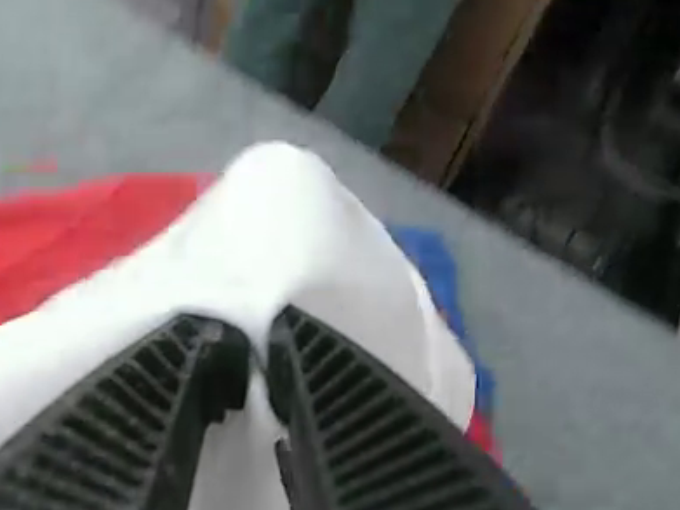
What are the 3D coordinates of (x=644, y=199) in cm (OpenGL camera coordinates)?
(58.8, 11.0, -156.4)

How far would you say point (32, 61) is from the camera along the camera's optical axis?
20.10 inches

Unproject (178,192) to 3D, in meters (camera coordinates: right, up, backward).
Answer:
(-0.099, 0.038, -0.478)

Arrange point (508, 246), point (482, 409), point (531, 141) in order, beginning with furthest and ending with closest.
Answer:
point (531, 141)
point (508, 246)
point (482, 409)

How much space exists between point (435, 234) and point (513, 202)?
103.8 cm

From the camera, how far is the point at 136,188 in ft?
1.55

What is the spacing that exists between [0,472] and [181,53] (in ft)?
1.60

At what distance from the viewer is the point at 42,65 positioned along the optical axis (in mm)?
511

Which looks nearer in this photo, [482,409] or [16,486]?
[16,486]

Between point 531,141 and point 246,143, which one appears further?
point 531,141

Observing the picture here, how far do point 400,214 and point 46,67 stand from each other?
25.5 centimetres

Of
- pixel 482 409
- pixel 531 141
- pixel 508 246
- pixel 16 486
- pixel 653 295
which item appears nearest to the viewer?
pixel 16 486

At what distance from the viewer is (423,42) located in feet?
3.54

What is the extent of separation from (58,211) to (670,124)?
147.0cm

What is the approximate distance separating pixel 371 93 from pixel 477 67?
0.27m

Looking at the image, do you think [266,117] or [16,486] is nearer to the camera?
[16,486]

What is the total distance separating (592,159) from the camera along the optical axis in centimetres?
159.8

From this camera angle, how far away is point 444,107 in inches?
55.25

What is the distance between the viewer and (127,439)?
9.5 cm

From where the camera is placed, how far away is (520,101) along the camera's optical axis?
1.64 m

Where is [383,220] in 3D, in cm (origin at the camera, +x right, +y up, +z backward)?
(2.7, 2.2, -49.7)

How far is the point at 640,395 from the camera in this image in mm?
470

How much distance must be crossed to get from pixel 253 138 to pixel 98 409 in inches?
16.67
